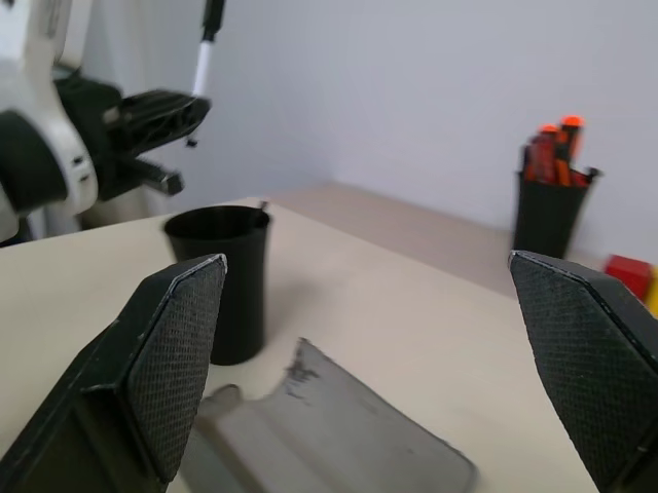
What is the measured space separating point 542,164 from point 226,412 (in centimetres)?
39.4

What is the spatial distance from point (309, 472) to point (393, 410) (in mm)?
61

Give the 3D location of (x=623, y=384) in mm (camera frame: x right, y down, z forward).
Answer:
(47, 22, 62)

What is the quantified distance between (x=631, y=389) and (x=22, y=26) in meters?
0.229

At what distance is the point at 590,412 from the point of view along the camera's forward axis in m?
0.070

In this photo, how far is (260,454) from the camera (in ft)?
0.812

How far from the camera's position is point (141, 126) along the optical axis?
0.708 ft

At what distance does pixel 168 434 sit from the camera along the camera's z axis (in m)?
0.067

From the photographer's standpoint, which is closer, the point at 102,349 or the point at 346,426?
the point at 102,349

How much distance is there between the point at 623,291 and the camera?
7.0cm

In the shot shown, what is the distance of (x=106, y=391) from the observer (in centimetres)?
5.5

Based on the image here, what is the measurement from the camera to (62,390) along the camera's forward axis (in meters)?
0.055

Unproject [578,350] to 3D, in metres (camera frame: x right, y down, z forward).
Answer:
(0.046, 0.019, 0.073)

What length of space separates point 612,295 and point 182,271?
0.079m

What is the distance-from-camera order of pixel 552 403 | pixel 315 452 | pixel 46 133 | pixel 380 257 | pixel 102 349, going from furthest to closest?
pixel 380 257, pixel 315 452, pixel 46 133, pixel 552 403, pixel 102 349

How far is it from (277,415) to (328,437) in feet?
0.130

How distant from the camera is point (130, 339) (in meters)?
0.061

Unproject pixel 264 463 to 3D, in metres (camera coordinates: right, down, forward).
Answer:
(-0.035, 0.131, 0.242)

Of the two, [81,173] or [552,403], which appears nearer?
[552,403]

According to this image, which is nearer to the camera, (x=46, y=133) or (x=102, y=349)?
(x=102, y=349)

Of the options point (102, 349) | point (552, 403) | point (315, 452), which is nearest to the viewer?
point (102, 349)

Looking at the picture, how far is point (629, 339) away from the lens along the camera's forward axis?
6.2cm

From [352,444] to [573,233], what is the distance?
14.13 inches
